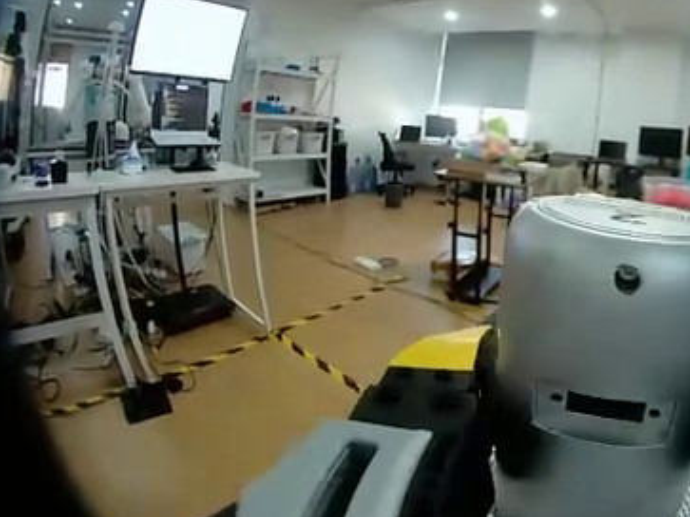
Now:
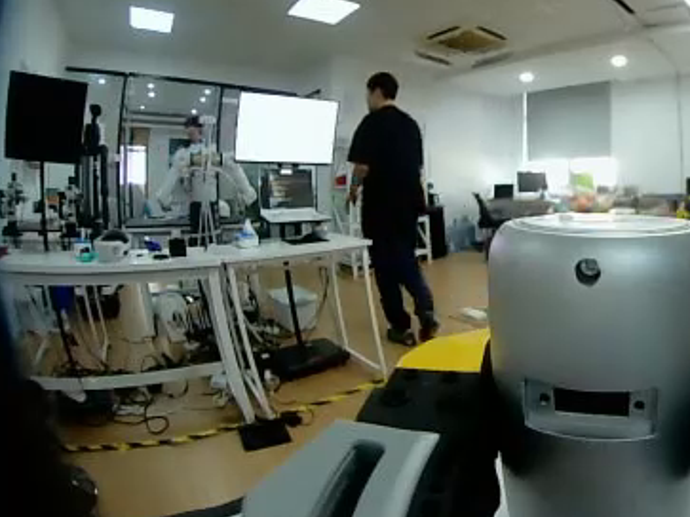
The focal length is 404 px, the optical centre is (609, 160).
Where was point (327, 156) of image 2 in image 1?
[226, 73]
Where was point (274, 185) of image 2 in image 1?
[168, 102]
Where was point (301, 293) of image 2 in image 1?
[190, 231]
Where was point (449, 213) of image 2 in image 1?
[352, 152]
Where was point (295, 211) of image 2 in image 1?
[185, 134]
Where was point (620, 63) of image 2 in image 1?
[549, 14]
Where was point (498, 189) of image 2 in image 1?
[405, 130]
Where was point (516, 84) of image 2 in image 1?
[438, 22]
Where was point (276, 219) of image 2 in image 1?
[164, 142]
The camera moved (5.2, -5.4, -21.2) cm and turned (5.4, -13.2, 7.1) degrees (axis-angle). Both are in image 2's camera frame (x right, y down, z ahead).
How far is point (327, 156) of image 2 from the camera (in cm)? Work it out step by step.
Match in image 1: (226, 73)
Lens distortion: too large to triangulate
Estimated depth: about 181.8 cm
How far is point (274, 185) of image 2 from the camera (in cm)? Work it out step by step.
Match in image 1: (168, 102)
Lens distortion: too large to triangulate
Estimated depth: about 156.3 cm
